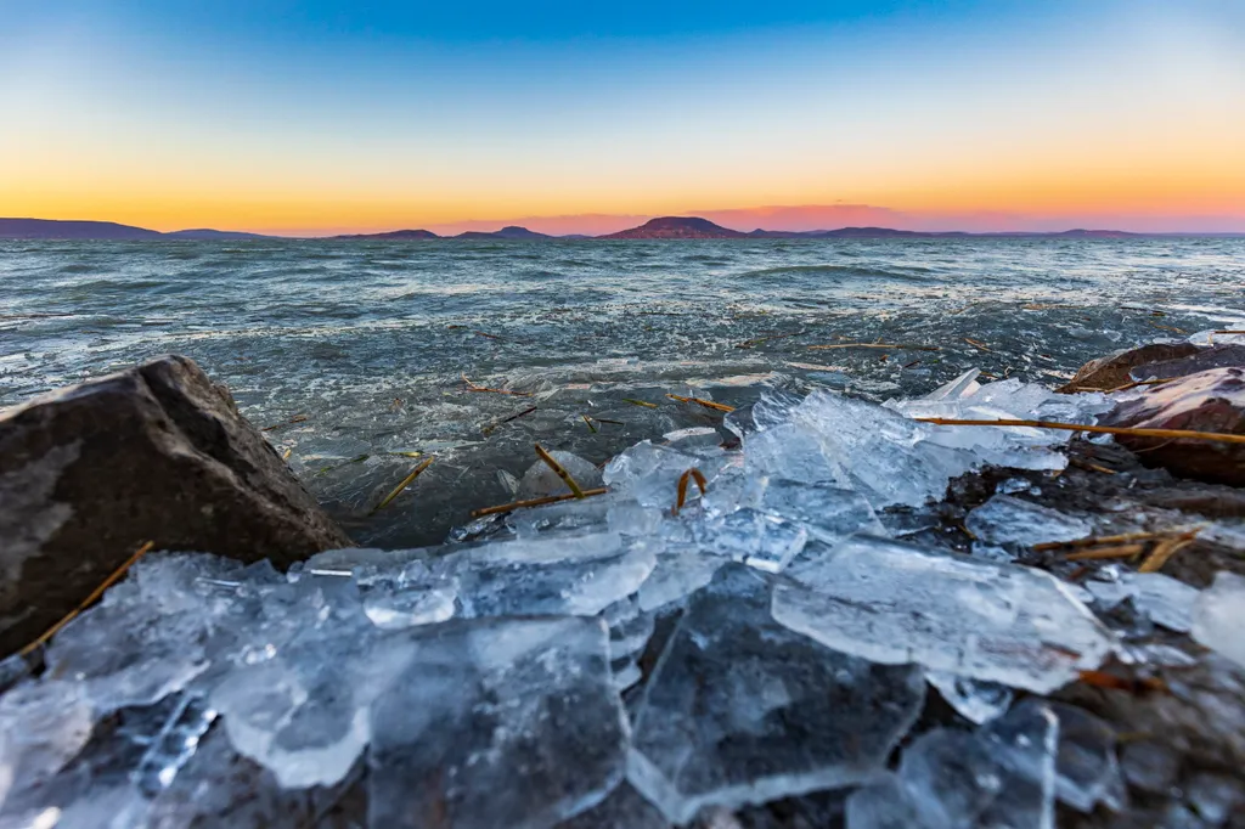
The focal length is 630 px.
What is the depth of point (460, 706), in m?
0.372
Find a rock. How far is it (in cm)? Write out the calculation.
Position in the image: (1124, 366)
Opposite edges: (1055, 390), (1192, 344)
Span in the image = sqrt((1192 - 1055)^2 + (390 - 344)^2) = 145 px
Actual span: about 24.0 cm
Depth = focal length * actual span / span in the image = 630 * 24.0 / 145 = 104.3 cm
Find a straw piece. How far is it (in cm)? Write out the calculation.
Position in the image: (1102, 540)
Opposite edges: (1032, 548), (1183, 530)
Span in the image = sqrt((1183 - 1032)^2 + (548 - 530)^2) = 152 px
Actual span: about 11.6 cm
Depth = focal length * actual span / span in the image = 630 * 11.6 / 152 = 48.1 cm
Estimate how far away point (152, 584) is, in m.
0.455
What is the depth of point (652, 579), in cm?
46.5
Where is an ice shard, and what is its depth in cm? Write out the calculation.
Position in the image: (942, 613)
Opposite edges: (778, 582), (1111, 644)
Span in the image = sqrt((1111 - 778)^2 + (644 - 582)^2) = 339 px
Actual span: about 21.8 cm
Depth = focal length * actual span / span in the image = 630 * 21.8 / 339 = 40.5 cm
